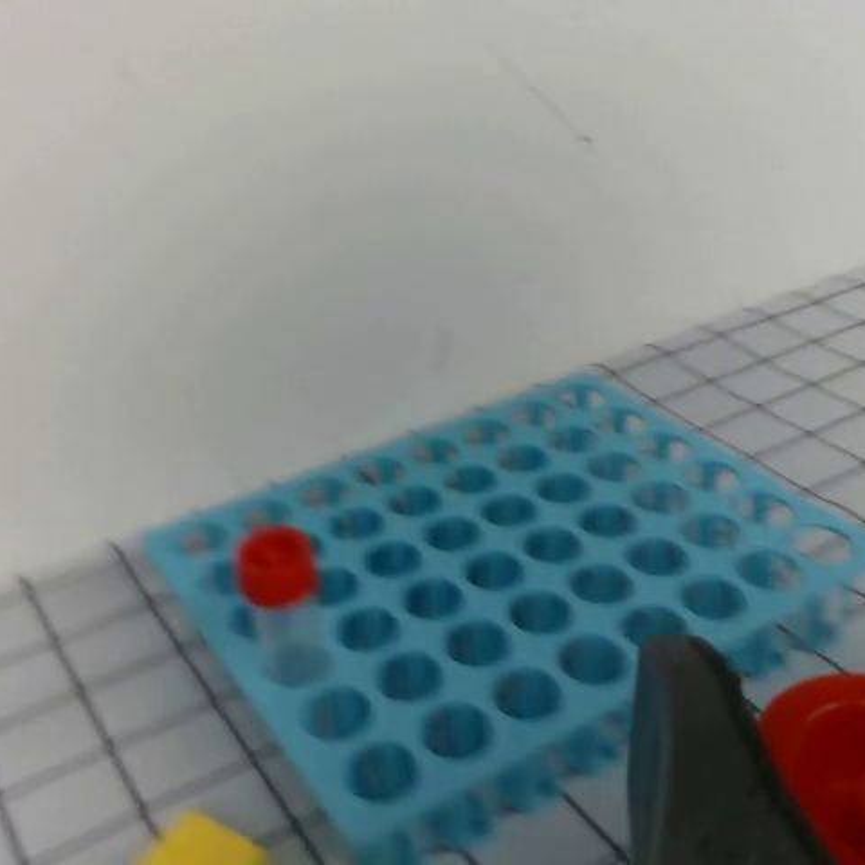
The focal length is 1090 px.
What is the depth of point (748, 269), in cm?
78.0
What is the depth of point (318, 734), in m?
0.430
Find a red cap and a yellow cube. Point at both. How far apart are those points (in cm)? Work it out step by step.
Red cap: at (274, 557), depth ≈ 42.8 cm
Yellow cube: at (199, 838), depth ≈ 40.0 cm
Difference across the image ≈ 10.2 cm
Depth difference = 42.8 - 40.0 = 2.8 cm
Straight-line distance = sqrt(difference across the image^2 + depth difference^2) = sqrt(10.2^2 + 2.8^2) = 10.6 cm
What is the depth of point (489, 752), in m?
0.405
